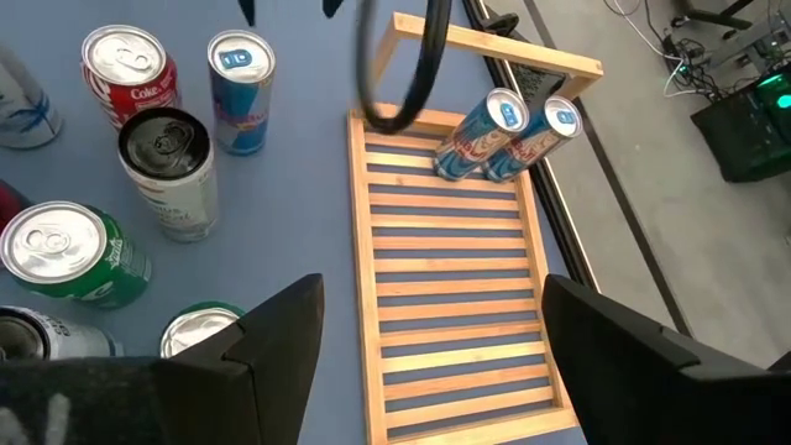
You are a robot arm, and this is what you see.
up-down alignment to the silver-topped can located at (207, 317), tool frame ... down: 9.7 cm
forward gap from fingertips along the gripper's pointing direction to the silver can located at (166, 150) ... 17.1 cm
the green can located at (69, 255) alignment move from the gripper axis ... left: 22.1 cm, down: 5.0 cm
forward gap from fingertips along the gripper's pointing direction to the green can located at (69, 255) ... 13.2 cm
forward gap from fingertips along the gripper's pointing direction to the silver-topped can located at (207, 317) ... 13.4 cm
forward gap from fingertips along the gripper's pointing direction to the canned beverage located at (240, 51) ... 27.0 cm
